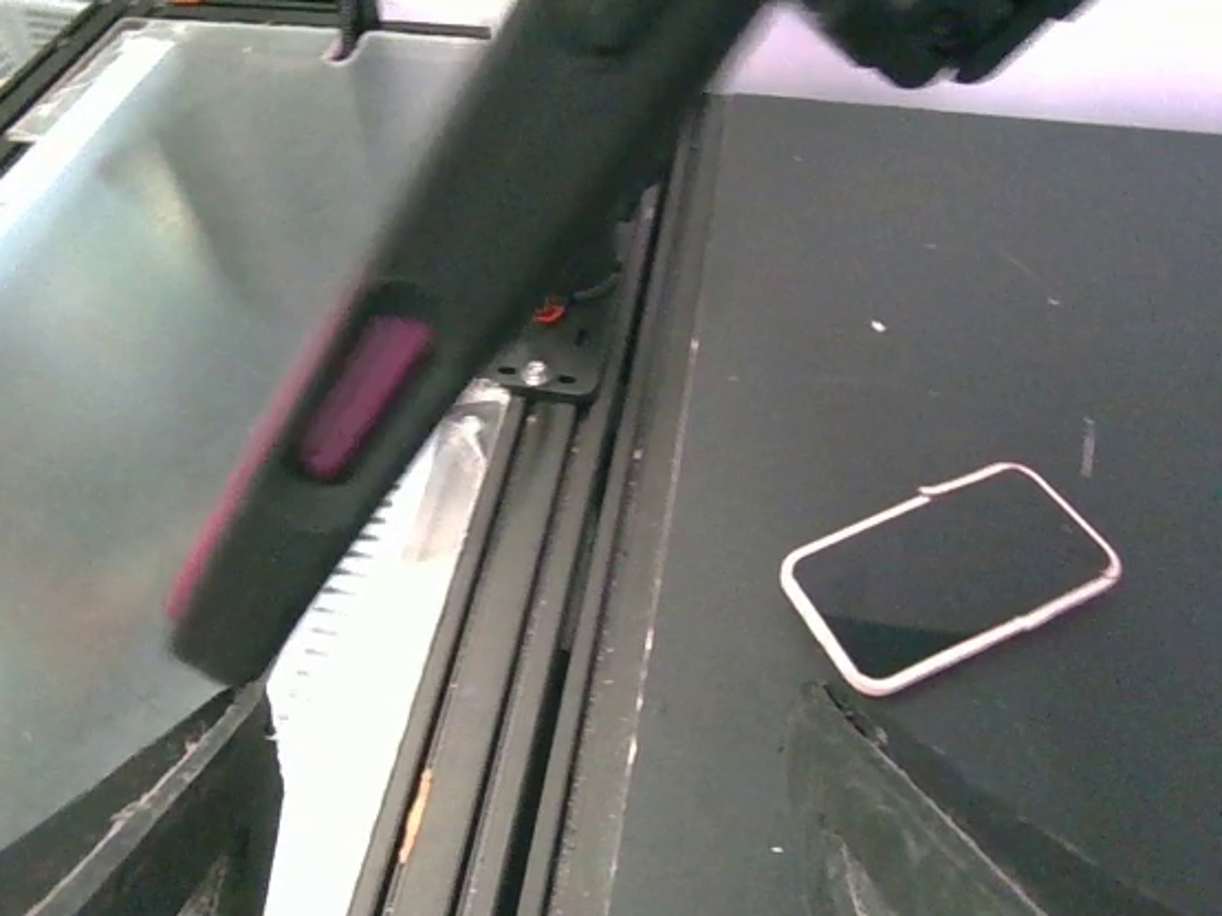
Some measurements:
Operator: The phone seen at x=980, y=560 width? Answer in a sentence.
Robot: The true width of the phone seen at x=980, y=560 is 0.083 m.
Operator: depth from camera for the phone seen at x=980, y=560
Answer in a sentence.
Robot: The estimated depth of the phone seen at x=980, y=560 from the camera is 0.422 m.
